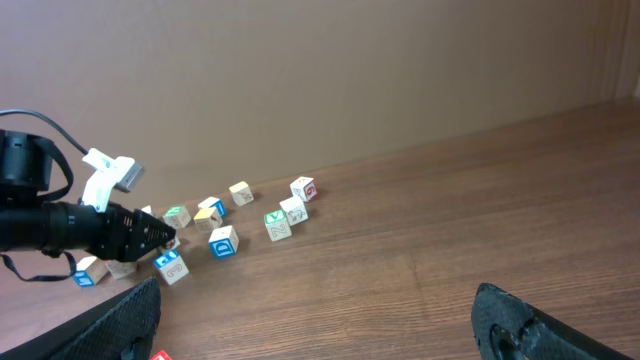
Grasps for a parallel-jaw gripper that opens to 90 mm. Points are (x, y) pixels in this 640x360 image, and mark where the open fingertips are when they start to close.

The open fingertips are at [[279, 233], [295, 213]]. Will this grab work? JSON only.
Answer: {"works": false, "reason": "too_narrow"}

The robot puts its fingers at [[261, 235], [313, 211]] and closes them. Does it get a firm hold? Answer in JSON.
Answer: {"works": true}

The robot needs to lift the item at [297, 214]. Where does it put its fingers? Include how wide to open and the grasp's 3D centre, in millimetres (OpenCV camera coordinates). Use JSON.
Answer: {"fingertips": [[261, 236], [311, 208]], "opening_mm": 87, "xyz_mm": [-43, 63, 479]}

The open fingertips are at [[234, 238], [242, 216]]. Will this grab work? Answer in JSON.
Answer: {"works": false, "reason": "finger_hits_object"}

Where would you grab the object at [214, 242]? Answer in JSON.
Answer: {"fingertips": [[209, 254], [243, 241]]}

